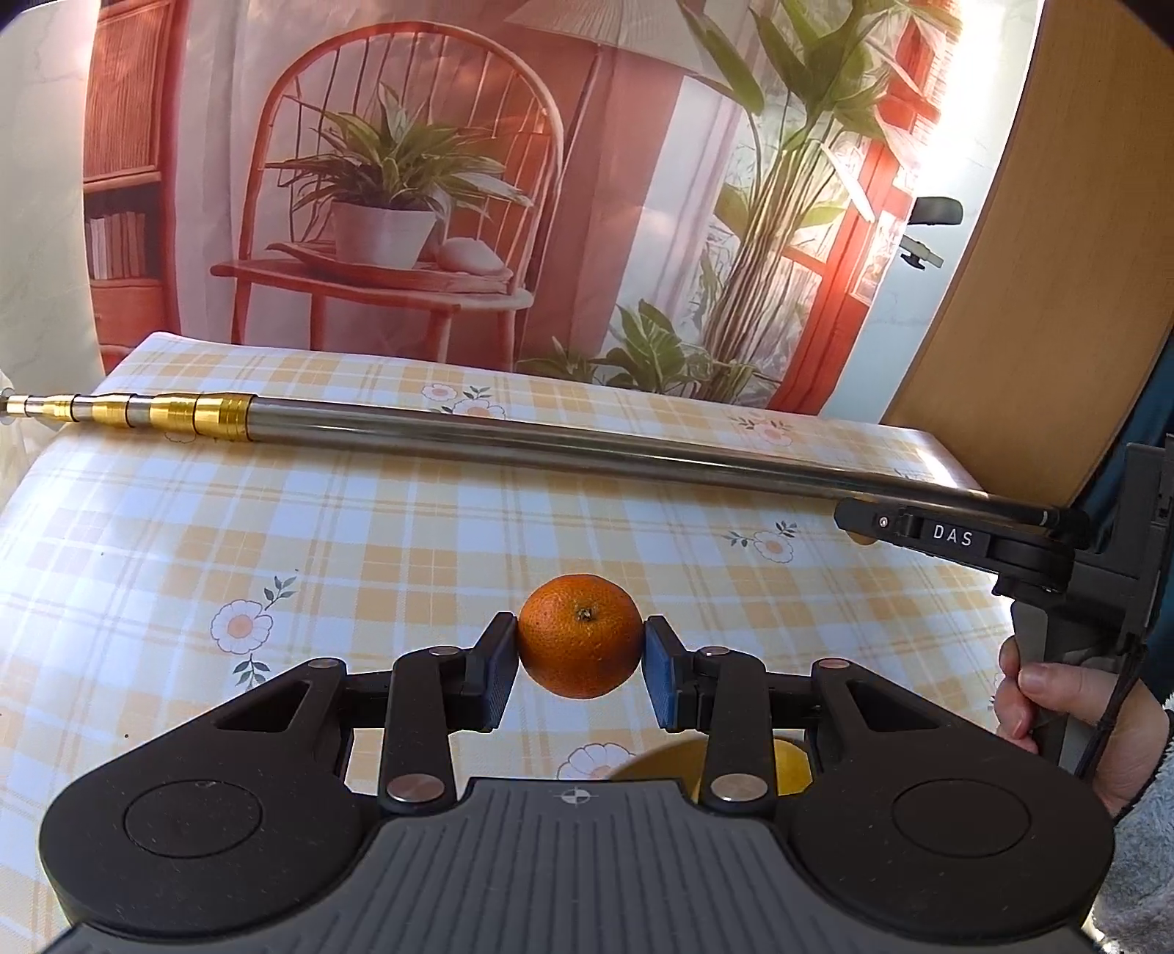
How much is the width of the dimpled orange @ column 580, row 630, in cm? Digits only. 3.1
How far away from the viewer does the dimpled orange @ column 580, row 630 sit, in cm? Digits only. 12.9
